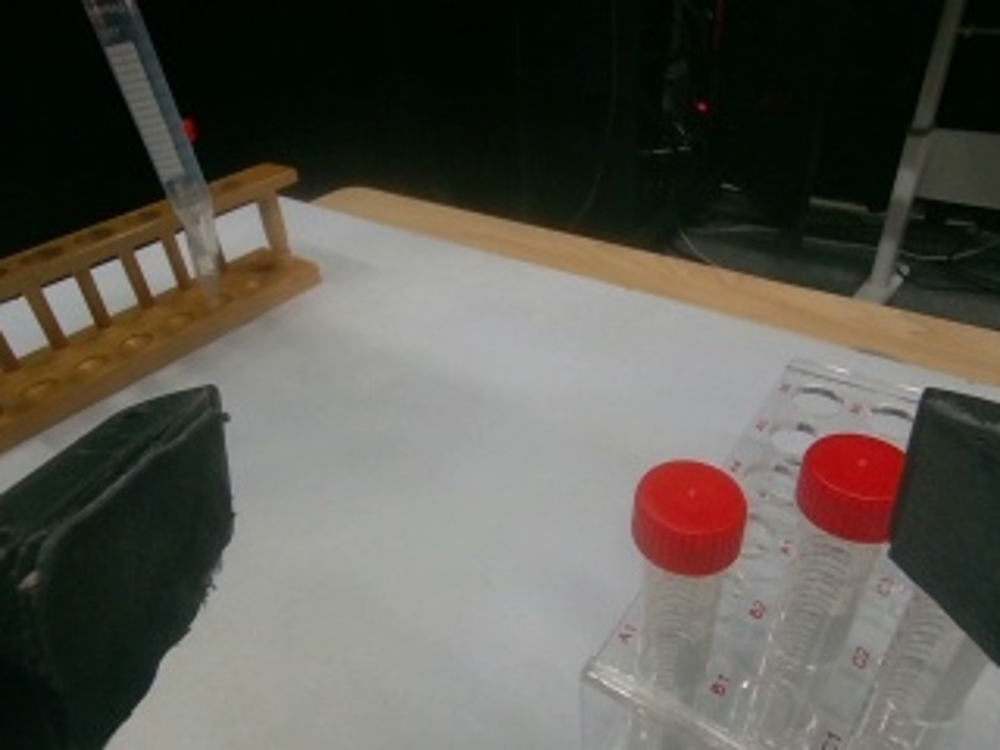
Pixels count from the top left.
- For the wooden tube rack at (4, 401) to come early in a sideways sweep across the picture, which side should the sweep start on, left or right?
- left
- Is the strip of image to the left of the wooden tube rack at (4, 401) narrower than the strip to its right?
- yes
